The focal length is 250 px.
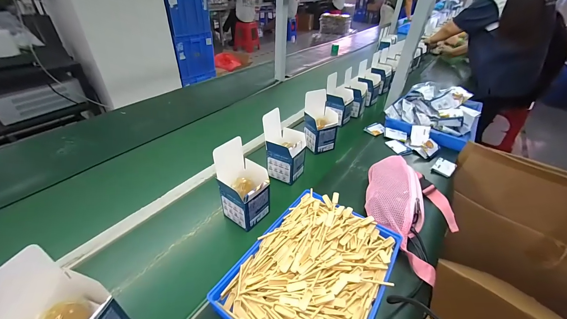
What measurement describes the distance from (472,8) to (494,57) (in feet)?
0.927

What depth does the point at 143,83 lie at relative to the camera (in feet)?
7.118

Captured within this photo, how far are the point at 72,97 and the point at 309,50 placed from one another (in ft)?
5.860

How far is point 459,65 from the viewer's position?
1726 millimetres

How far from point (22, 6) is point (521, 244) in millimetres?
2849

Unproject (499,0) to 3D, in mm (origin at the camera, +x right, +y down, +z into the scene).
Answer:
(1027, -753, 1176)

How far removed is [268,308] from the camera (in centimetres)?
40.8

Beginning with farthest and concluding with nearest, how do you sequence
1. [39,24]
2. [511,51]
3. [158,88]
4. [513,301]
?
[158,88], [39,24], [511,51], [513,301]

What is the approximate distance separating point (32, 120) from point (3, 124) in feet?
0.567

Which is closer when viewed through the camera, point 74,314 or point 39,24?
point 74,314

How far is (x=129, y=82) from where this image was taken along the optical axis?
2.075 m

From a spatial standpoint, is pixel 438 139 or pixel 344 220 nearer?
pixel 344 220

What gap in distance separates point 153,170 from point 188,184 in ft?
0.662

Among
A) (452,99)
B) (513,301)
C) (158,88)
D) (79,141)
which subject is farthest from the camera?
(158,88)

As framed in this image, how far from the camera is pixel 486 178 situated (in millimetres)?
763

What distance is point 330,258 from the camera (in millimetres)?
461

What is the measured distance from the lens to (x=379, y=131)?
2.986 feet

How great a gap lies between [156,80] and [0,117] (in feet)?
3.396

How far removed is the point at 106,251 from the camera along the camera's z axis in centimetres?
104.7

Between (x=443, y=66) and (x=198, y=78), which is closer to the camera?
(x=443, y=66)

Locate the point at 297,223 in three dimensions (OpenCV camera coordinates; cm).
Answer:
(2.9, 13.5, 52.3)

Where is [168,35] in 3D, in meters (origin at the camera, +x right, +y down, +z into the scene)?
(-0.980, -1.057, 2.112)

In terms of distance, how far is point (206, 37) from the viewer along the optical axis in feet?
7.783
